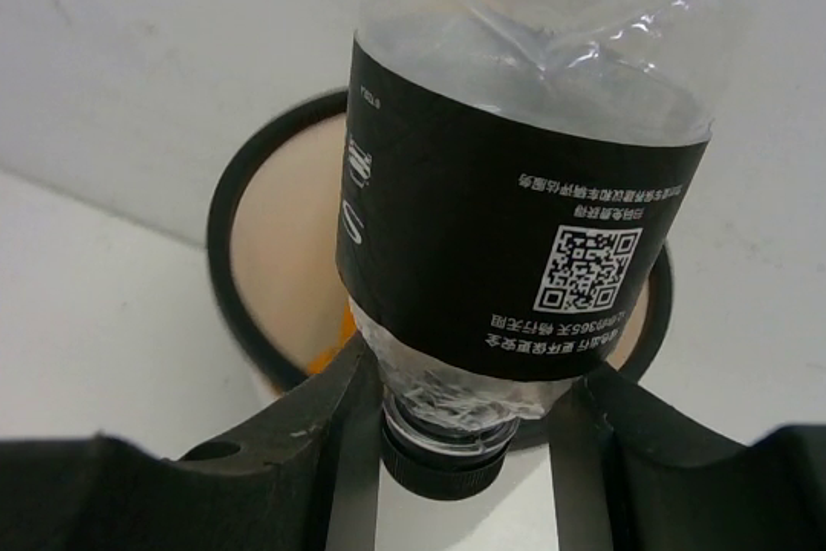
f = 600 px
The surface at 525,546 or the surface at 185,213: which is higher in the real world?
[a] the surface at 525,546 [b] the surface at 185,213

b

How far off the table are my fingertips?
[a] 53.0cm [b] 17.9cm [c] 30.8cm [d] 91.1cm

c

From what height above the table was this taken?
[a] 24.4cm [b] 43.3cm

b

